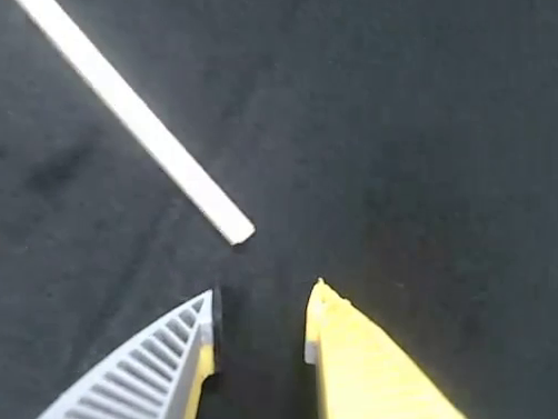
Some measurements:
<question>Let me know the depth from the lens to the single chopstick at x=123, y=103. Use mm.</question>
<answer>138 millimeters</answer>
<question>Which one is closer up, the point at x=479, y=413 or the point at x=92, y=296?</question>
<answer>the point at x=92, y=296</answer>
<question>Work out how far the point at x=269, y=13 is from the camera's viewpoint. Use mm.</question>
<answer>159 millimeters</answer>
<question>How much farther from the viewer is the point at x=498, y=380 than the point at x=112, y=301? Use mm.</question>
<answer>29 millimeters</answer>
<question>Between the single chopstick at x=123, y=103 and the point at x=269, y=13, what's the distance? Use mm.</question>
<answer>55 millimeters</answer>
